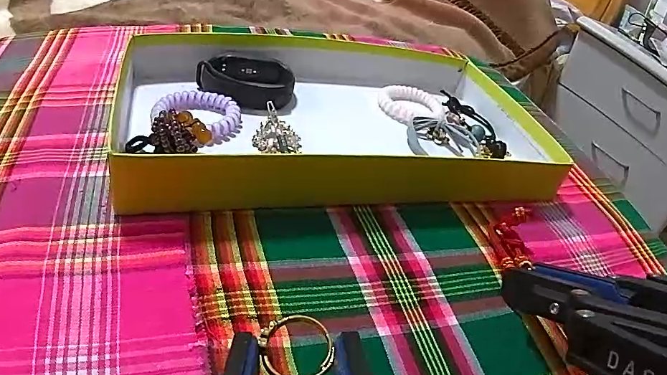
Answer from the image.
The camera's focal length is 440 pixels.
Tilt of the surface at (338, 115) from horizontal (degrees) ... 1 deg
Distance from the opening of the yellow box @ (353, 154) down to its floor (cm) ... 3.0 centimeters
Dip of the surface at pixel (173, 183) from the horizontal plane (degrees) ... 88 deg
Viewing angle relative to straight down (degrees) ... 53 deg
